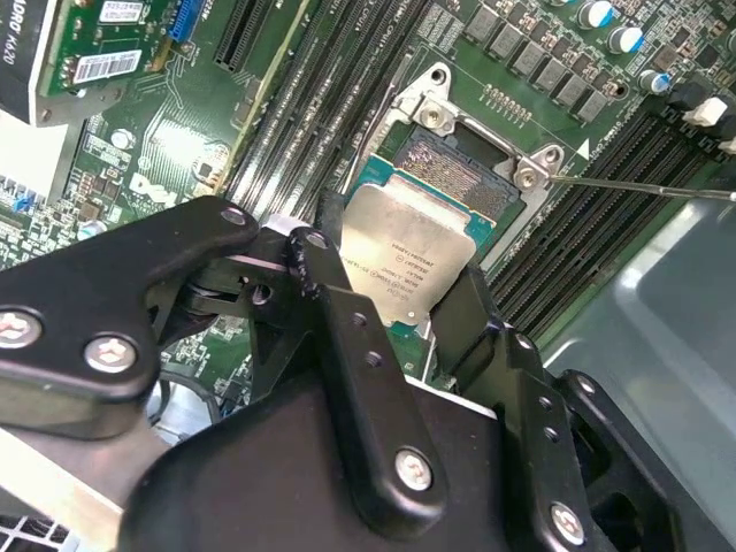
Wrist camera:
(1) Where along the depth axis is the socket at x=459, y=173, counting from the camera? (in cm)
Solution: Around 18.4 cm.
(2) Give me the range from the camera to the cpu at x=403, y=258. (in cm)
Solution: Around 14.4 cm.
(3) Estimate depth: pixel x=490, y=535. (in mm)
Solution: Around 66 mm.
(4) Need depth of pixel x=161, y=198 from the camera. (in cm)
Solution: Around 19.3 cm.
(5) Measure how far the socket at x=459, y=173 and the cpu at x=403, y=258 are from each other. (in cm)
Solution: Around 6.0 cm.
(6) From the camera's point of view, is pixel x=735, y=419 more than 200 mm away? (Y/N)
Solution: N.
